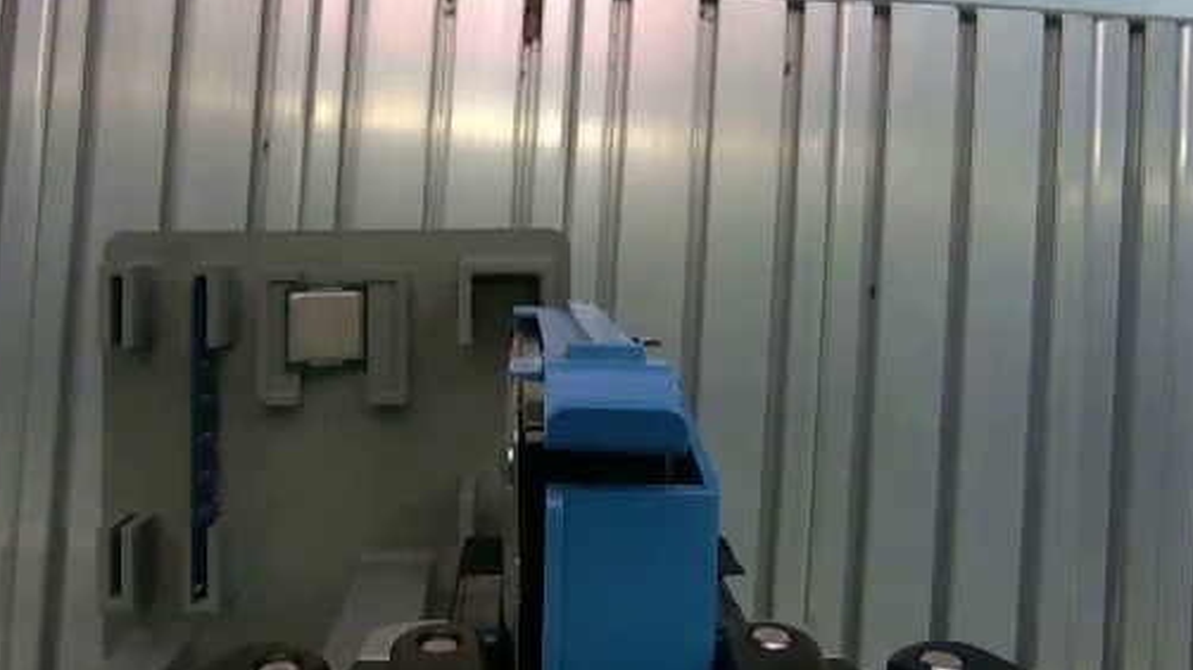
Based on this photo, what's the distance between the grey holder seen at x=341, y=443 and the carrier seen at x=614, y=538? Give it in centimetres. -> 31.9 centimetres
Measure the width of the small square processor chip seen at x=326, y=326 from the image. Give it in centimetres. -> 3.2 centimetres
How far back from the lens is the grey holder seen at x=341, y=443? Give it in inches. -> 16.3 inches
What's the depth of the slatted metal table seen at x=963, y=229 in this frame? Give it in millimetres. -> 433 millimetres
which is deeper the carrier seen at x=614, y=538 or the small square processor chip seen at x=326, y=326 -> the small square processor chip
